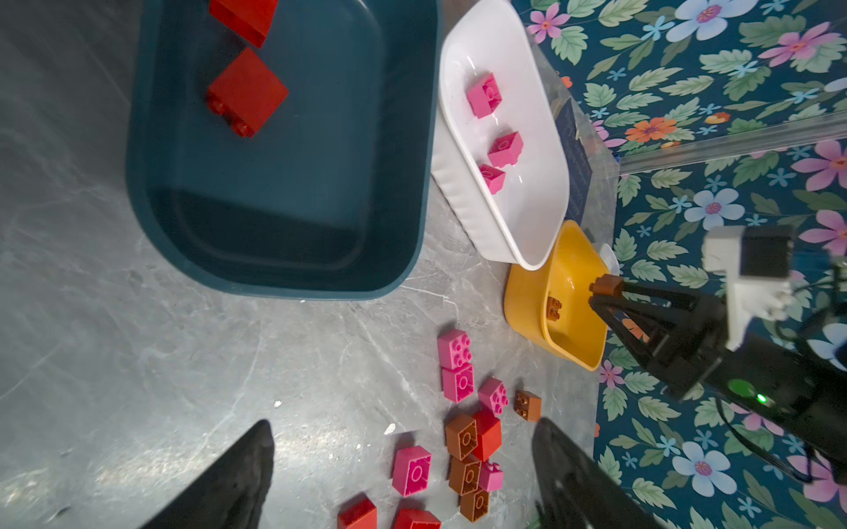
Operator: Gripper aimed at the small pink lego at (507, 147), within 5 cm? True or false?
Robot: False
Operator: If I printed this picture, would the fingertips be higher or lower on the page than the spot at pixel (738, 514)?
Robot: Higher
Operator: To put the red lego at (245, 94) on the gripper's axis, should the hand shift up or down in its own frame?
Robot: Up
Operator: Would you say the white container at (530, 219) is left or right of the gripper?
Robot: Right
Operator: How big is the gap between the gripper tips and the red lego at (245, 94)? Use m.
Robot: Roughly 0.204 m
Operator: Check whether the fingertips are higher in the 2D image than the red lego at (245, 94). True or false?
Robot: False
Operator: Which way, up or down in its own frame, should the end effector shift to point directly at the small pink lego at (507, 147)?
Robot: Up
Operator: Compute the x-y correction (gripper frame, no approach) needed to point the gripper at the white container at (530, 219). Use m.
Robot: Right: 0.161 m and down: 0.039 m
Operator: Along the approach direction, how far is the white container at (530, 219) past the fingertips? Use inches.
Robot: Roughly 12.5 in
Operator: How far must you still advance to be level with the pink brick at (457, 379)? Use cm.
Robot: Roughly 17.5 cm
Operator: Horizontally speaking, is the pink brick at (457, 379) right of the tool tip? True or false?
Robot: True
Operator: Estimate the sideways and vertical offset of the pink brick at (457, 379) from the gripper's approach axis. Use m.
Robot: Right: 0.051 m and down: 0.162 m
